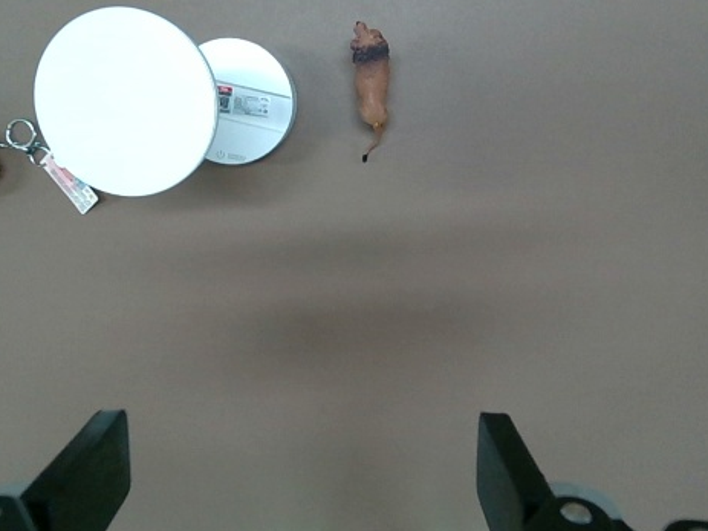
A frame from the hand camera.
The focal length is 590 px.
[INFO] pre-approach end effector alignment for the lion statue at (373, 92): right by 0.038 meters / up by 0.129 meters
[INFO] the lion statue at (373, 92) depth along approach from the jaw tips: 0.390 meters
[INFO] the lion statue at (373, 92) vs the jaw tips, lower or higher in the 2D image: higher
